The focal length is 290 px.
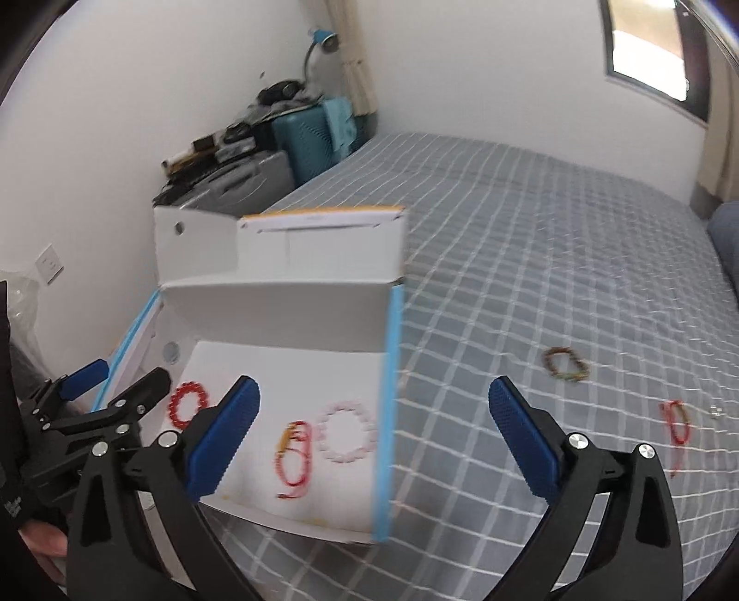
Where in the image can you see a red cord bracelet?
(677, 422)

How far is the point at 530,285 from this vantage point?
0.438 metres

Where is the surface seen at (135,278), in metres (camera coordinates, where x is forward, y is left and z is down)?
(0.705, 0.823, -0.078)

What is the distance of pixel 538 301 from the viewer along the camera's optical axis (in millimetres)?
407

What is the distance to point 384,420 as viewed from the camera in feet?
0.603

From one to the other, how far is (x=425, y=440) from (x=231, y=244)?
48.6 centimetres

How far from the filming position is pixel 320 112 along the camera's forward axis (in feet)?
2.840

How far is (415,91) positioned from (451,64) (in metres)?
0.205

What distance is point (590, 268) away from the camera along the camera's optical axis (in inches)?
18.07

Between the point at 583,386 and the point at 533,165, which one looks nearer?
the point at 583,386

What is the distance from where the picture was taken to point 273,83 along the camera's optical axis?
34.24 inches

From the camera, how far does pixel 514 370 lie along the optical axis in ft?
1.053

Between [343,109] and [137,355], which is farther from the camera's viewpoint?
[343,109]

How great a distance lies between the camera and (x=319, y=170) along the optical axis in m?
0.955

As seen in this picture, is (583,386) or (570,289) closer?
(583,386)

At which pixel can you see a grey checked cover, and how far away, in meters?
(530,258), 0.497 meters

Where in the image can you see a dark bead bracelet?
[566,364]

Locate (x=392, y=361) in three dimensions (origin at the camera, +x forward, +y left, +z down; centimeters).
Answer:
(21.7, -1.2, 4.6)

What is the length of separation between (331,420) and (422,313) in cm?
19.9

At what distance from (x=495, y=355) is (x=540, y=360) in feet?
0.213
